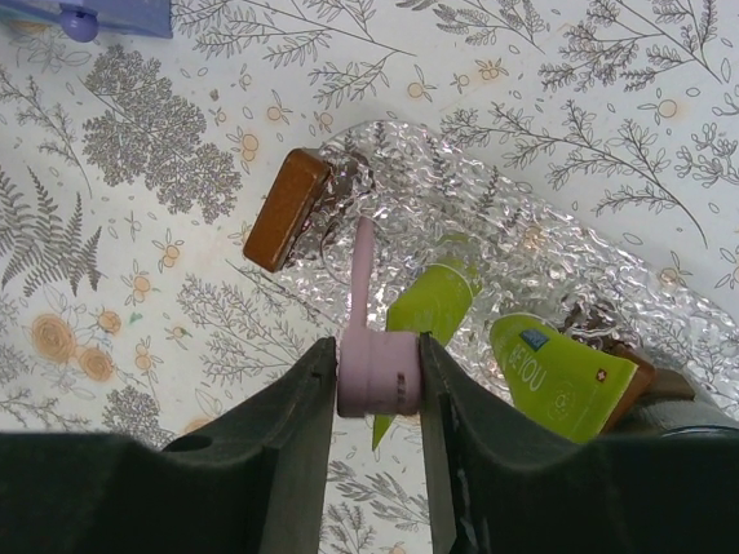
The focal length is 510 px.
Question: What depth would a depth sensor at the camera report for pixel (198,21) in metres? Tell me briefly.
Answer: Depth: 0.313 m.

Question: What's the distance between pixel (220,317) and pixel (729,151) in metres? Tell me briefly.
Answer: Around 0.321 m.

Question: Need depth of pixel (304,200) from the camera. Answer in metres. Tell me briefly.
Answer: About 0.234 m.

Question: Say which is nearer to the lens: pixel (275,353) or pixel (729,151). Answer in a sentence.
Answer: Pixel (729,151) is nearer.

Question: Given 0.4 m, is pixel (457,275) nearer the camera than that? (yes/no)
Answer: Yes.

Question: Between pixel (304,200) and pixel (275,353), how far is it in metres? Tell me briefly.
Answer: Roughly 0.150 m.

